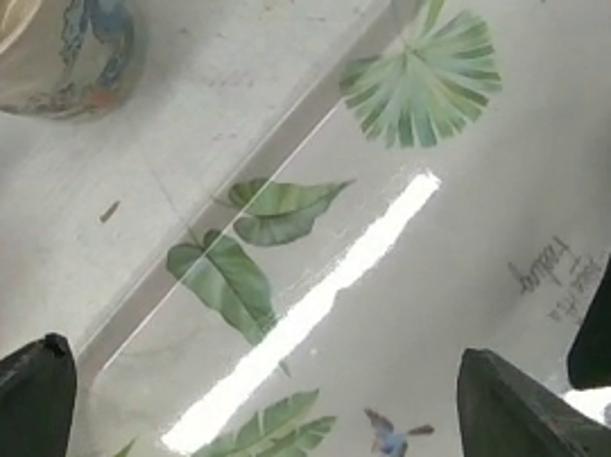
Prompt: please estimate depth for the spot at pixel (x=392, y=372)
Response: Maybe 39.4 cm.

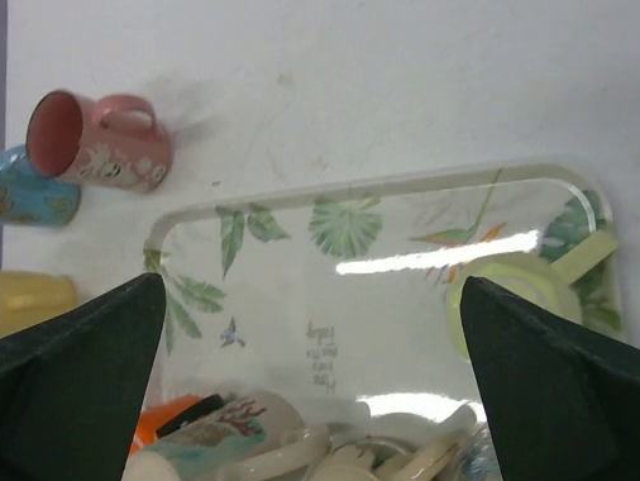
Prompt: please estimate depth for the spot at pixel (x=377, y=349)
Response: Maybe 42.2 cm.

